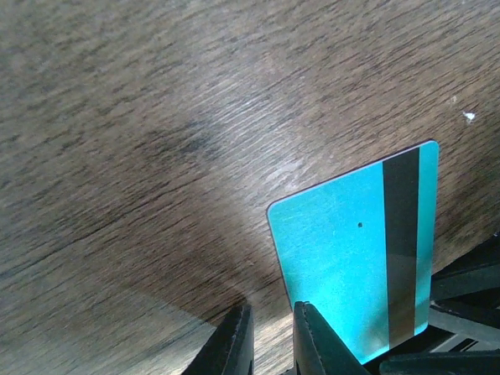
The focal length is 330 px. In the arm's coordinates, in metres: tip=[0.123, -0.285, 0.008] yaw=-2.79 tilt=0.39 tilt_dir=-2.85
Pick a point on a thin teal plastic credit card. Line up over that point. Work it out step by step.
Thin teal plastic credit card: at (353, 235)
Where the gripper would land: (268, 313)
Offset right in the image: about 0.027 m
Offset up in the image: about 0.021 m
Image right, in the arm's axes = (cos(yaw), sin(yaw)) = (cos(-2.79), sin(-2.79)) = (-0.939, -0.344)
Image up, in the arm's axes = (-sin(yaw), cos(yaw)) = (0.344, -0.939)
Move = offset right * image right + offset up * image up = 0.027 * (-0.939, -0.344) + 0.021 * (0.344, -0.939) = (-0.018, -0.029) m
New position = tip + move = (0.123, -0.285) + (-0.018, -0.029) = (0.105, -0.314) m
Length of the move = sqrt((-0.018)^2 + (-0.029)^2) = 0.034 m
Already lined up (within 0.02 m)? 0.034 >= 0.02, so no
